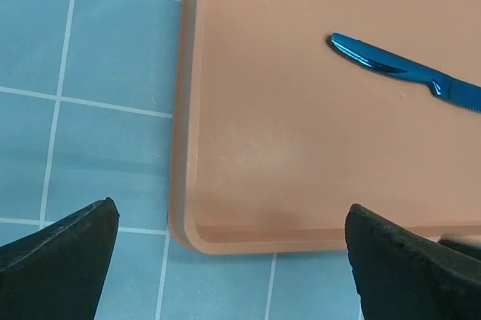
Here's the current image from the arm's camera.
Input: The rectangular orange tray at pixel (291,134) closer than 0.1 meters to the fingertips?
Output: no
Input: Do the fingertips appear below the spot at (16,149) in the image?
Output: yes
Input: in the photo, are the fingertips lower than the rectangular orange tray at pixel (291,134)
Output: yes
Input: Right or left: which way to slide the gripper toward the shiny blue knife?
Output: right
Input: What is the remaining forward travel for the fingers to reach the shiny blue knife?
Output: 0.17 meters
